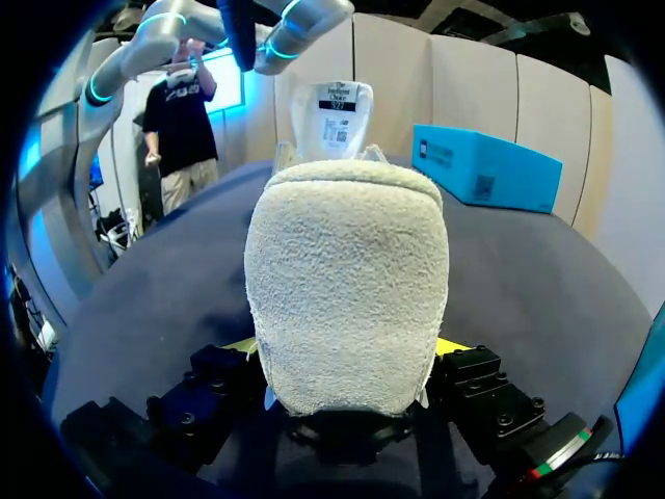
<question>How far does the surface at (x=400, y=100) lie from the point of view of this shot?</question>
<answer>135.7cm</answer>
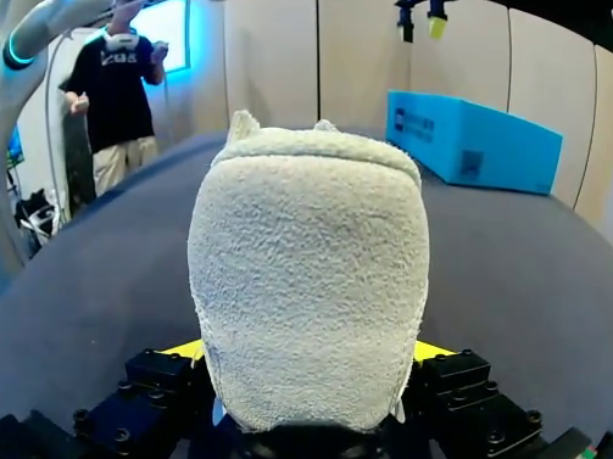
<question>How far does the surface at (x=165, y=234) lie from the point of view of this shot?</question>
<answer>25.1cm</answer>
